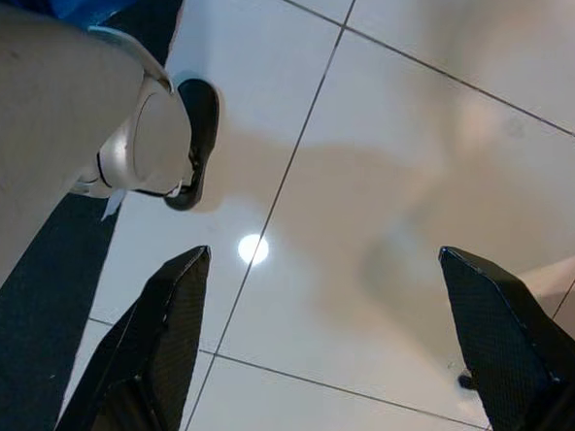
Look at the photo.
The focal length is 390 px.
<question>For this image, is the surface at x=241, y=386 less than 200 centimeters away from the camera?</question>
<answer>yep</answer>
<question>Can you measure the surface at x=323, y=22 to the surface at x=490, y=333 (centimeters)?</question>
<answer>about 59.9 centimeters</answer>
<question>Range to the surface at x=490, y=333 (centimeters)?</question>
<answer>about 8.5 centimeters</answer>
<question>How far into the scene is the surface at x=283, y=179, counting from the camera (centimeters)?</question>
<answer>about 65.4 centimeters</answer>
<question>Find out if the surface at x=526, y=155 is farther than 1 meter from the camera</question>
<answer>nope</answer>
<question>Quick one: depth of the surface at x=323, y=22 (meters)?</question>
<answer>about 0.590 meters</answer>
